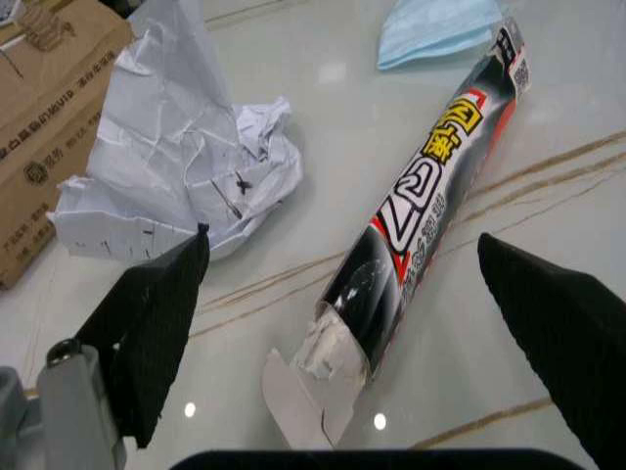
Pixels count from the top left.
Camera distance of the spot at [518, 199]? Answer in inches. 5.9 in.
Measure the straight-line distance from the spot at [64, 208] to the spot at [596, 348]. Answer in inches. 7.6 in.
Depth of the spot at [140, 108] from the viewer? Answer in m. 0.136 m.
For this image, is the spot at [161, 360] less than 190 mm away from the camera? Yes.
